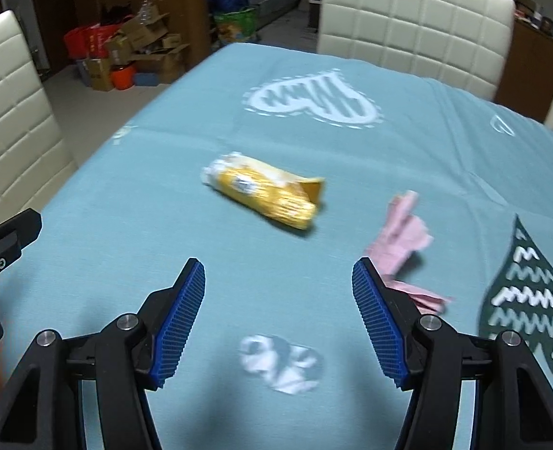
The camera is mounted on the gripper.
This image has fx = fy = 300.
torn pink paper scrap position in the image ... column 405, row 244
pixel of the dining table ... column 446, row 136
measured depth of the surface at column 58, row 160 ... 51.5 centimeters
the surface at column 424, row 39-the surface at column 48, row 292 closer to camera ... the surface at column 48, row 292
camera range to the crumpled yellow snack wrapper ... 22.0 centimeters
